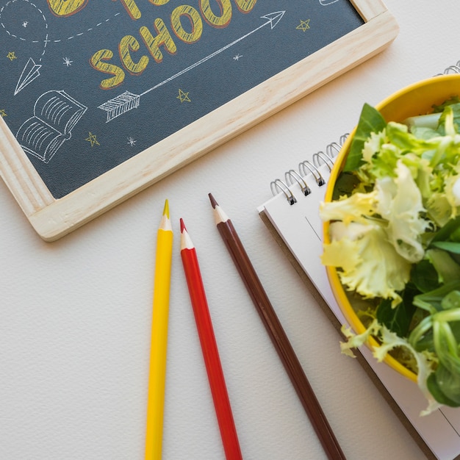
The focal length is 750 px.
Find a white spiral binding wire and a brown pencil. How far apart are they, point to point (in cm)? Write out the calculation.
White spiral binding wire: at (308, 170), depth: about 34.9 cm
Brown pencil: at (275, 334), depth: about 33.3 cm
Difference across the image: about 7.6 cm
Depth difference = 34.9 - 33.3 = 1.6 cm
Total distance = sqrt(difference across the image^2 + depth difference^2) = sqrt(7.6^2 + 1.6^2) = 7.8 cm
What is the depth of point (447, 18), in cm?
36.0
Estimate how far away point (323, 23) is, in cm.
34.9
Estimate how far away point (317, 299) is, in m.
0.337
